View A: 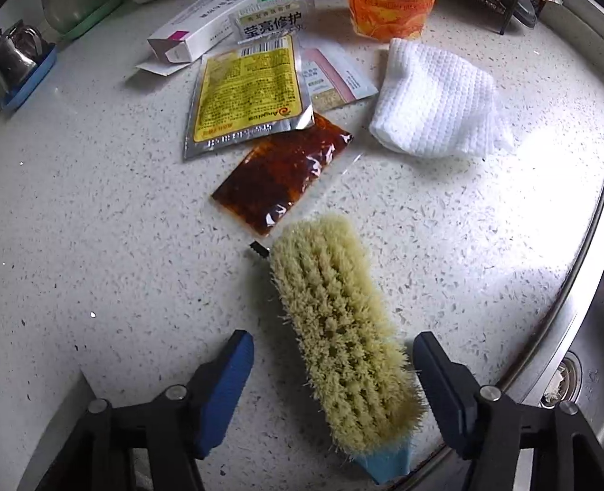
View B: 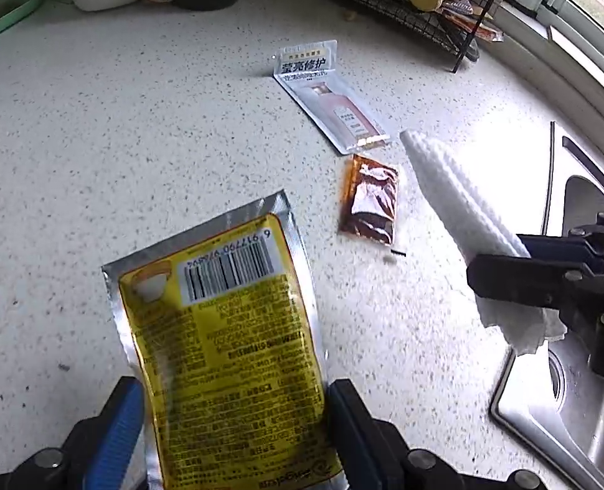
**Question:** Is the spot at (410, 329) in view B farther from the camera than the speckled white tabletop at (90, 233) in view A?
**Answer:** yes

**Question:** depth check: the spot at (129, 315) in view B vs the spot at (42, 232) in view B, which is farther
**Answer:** the spot at (42, 232) in view B

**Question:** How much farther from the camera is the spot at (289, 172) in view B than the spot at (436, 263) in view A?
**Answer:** 0.138 metres

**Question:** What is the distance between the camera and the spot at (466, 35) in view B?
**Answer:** 0.353 metres

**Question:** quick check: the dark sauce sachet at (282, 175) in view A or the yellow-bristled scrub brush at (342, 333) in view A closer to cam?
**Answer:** the yellow-bristled scrub brush

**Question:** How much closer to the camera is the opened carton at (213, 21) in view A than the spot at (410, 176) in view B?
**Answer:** 0.131 metres

